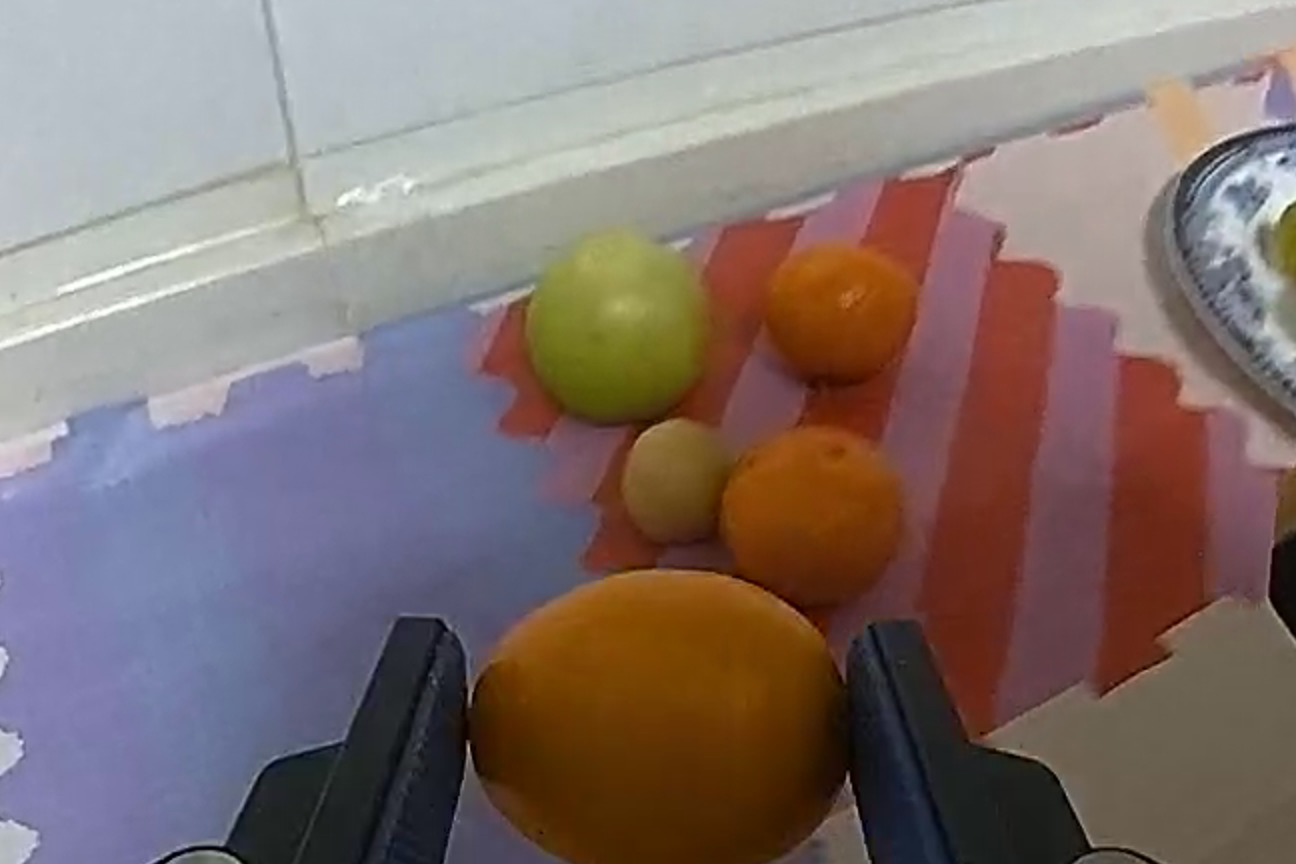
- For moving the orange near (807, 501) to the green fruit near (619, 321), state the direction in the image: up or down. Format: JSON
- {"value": "up"}
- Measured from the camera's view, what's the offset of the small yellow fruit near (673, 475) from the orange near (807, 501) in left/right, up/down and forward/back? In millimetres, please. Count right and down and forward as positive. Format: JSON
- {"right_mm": -28, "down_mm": -3, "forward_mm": 22}
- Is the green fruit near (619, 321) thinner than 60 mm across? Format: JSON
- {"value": true}
